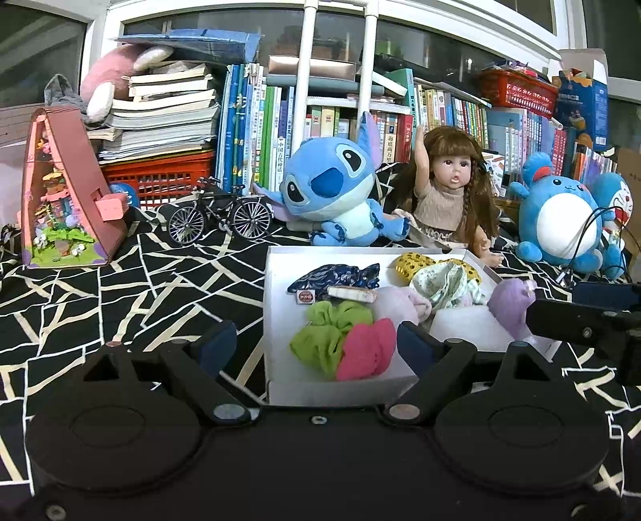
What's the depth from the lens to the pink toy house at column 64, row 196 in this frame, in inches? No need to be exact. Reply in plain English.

The distance from the camera to the pink toy house at column 64, row 196 comes out to 12 inches.

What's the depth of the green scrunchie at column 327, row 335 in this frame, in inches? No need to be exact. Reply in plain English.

The distance from the camera to the green scrunchie at column 327, row 335 comes out to 8 inches.

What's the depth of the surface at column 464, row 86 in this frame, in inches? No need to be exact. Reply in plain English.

The distance from the camera to the surface at column 464, row 86 comes out to 21 inches.

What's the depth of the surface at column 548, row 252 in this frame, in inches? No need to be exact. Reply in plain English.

The distance from the camera to the surface at column 548, row 252 comes out to 18 inches.

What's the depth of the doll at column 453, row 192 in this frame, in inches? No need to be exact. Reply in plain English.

The distance from the camera to the doll at column 453, row 192 comes out to 18 inches.

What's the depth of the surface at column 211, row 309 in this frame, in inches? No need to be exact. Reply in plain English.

The distance from the camera to the surface at column 211, row 309 comes out to 12 inches.

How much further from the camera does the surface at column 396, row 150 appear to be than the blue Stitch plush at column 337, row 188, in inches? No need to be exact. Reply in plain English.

Along the optical axis, the surface at column 396, row 150 is offset behind the blue Stitch plush at column 337, row 188 by 5 inches.

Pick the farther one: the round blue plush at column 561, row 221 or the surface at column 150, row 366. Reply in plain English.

As for the round blue plush at column 561, row 221 and the surface at column 150, row 366, the farther away is the round blue plush at column 561, row 221.

